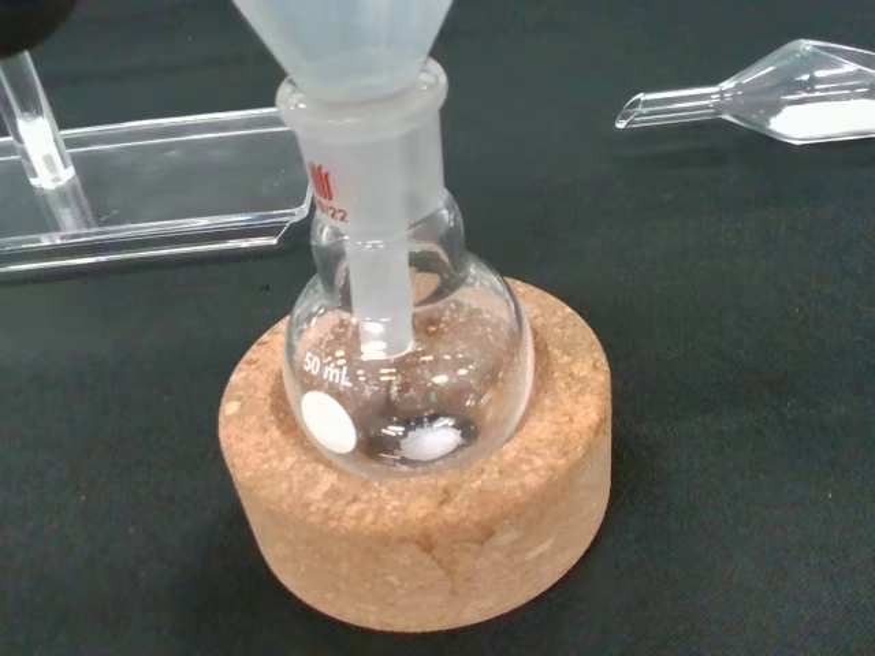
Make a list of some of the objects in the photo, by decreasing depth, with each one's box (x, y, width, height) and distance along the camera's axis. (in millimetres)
clear plastic tray: [0, 108, 310, 165]; 305 mm
clear glass tube: [0, 52, 94, 179]; 294 mm
glass weighing funnel: [615, 40, 260, 105]; 289 mm
glass round-bottom flask: [284, 194, 249, 283]; 147 mm
glass weighing funnel: [237, 0, 296, 477]; 146 mm
cork ring stand: [219, 282, 392, 351]; 141 mm
white plastic funnel: [235, 0, 216, 102]; 121 mm

